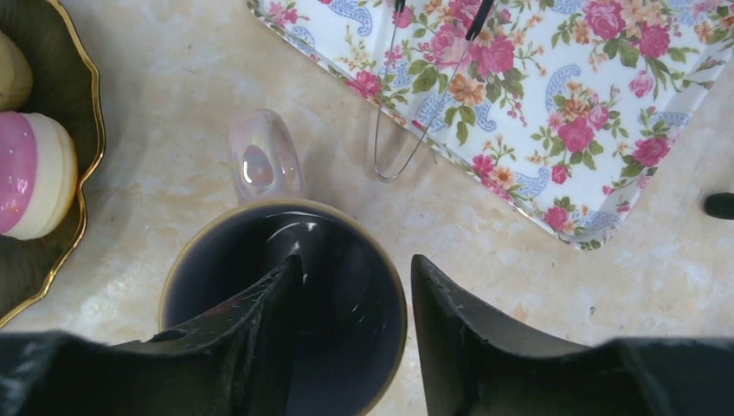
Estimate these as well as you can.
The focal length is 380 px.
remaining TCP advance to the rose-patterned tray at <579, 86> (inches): 6.2
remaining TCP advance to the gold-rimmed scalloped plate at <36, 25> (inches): 5.5
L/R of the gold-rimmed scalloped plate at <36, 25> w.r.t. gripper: left
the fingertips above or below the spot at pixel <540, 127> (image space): below
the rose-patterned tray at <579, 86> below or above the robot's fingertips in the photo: above
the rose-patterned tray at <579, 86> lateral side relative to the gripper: right
